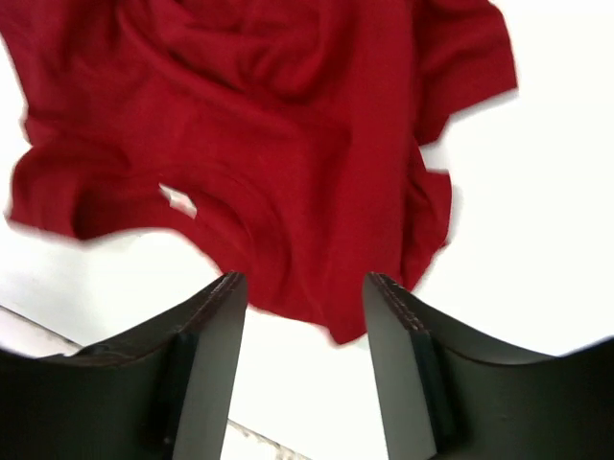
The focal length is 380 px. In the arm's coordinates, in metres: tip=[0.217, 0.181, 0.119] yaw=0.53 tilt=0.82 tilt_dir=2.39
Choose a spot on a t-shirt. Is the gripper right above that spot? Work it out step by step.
T-shirt: at (256, 128)
Going straight down, the gripper lands at: (350, 250)
Error right in the image ≈ -0.066 m
Error up in the image ≈ 0.081 m
Image right, in the arm's axes = (cos(yaw), sin(yaw)) = (cos(0.53), sin(0.53)) = (0.863, 0.506)
Image up, in the arm's axes = (-sin(yaw), cos(yaw)) = (-0.506, 0.863)
Move = error right × image right + error up × image up = -0.066 × (0.863, 0.506) + 0.081 × (-0.506, 0.863) = (-0.098, 0.037) m
New position = tip + move = (0.217, 0.181) + (-0.098, 0.037) = (0.119, 0.218) m
Length of the move = √((-0.098)² + 0.037²) = 0.105 m
Lined up (within 0.02 m)? 0.105 ≥ 0.02, so no
